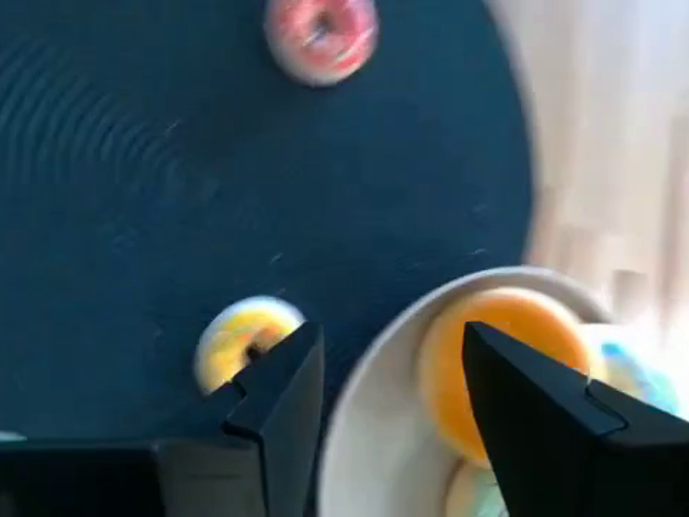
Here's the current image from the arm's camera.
Poking the yellow-white donut so it moves toward the image's vertical centre line: left or right side? -> left
To push the yellow-white donut away from the gripper, which side of it should your hand go on, left or right, as seen from the camera? -> right
